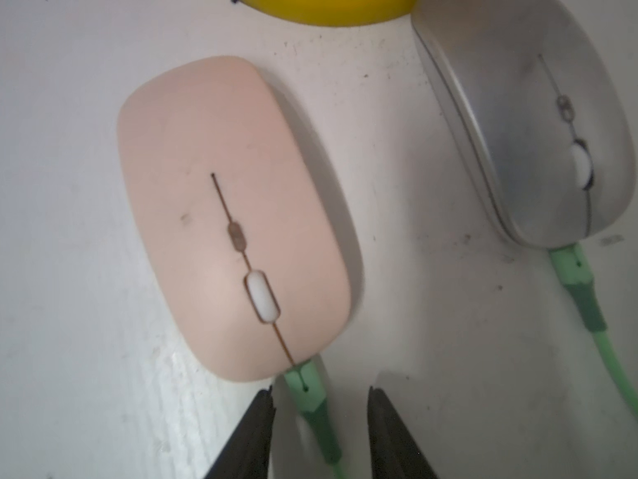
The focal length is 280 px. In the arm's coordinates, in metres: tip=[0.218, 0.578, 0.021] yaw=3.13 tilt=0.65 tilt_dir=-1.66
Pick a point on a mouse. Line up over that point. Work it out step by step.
Mouse: at (233, 224)
Spot straight below the gripper: (322, 404)
Offset right in the image ≈ -0.029 m
Offset up in the image ≈ 0.054 m
Image right, in the arm's axes = (cos(yaw), sin(yaw)) = (cos(3.13), sin(3.13)) = (-1.000, 0.012)
Image up, in the arm's axes = (-sin(yaw), cos(yaw)) = (-0.012, -1.000)
Move = offset right · image right + offset up · image up = -0.029 · (-1.000, 0.012) + 0.054 · (-0.012, -1.000) = (0.028, -0.054) m
New position = tip + move = (0.218, 0.578) + (0.028, -0.054) = (0.246, 0.524) m
Length of the move = √(0.028² + (-0.054)²) = 0.061 m
Lined up to begin with (within 0.02 m)? 0.061 ≥ 0.02, so no
